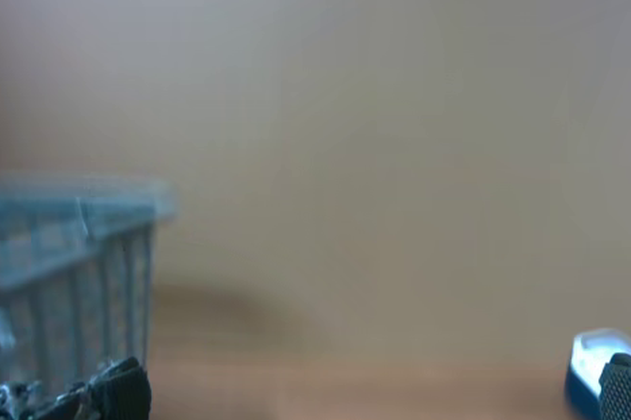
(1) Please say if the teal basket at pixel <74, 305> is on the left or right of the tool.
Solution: Left, no doubt.
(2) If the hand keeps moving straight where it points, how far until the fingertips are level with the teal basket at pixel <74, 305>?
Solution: Around 16.3 cm forward.
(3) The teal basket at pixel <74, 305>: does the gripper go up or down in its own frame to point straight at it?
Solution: It's down in the gripper's frame.
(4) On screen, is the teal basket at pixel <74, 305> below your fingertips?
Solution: No.
